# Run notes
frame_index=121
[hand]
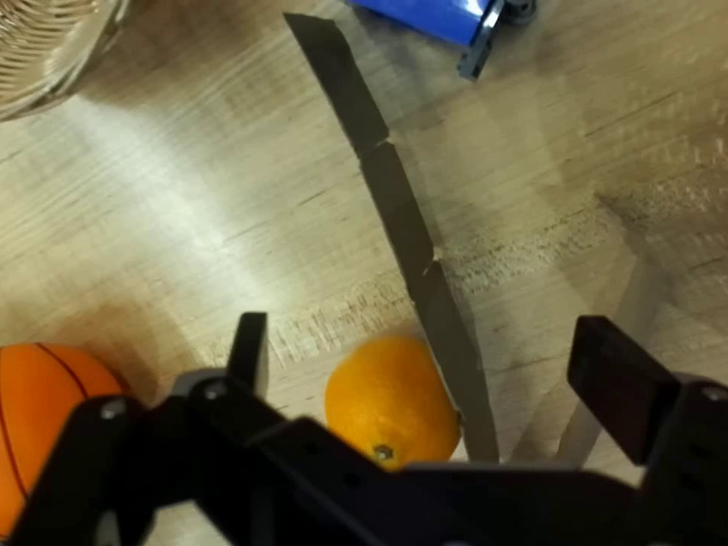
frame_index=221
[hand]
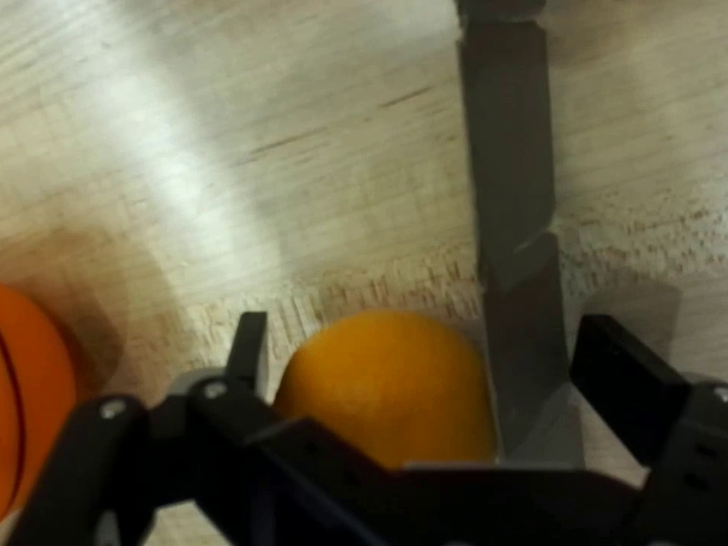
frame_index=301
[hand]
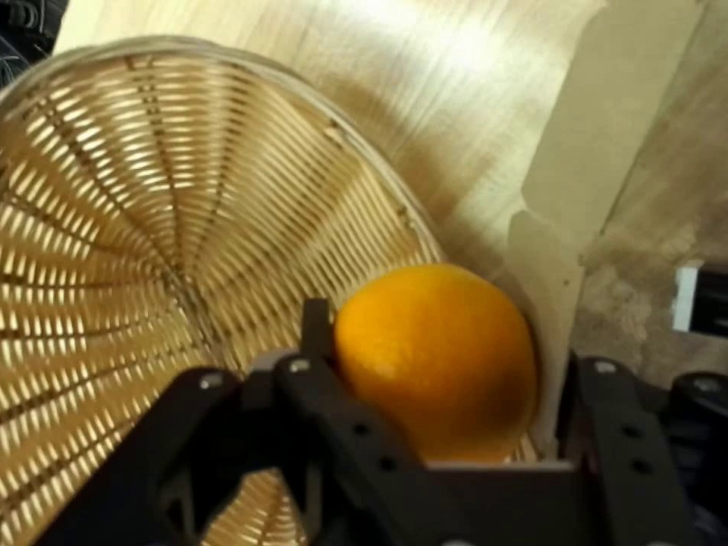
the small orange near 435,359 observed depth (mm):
127
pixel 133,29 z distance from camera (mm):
245
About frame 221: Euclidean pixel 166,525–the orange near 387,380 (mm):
144
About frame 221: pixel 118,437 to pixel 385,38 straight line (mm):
117
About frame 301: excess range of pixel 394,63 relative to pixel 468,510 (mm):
113
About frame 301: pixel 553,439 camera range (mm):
138
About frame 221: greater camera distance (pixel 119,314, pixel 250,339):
pixel 119,314
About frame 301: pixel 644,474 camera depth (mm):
88
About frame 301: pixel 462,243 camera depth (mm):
201
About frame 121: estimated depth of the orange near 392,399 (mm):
200
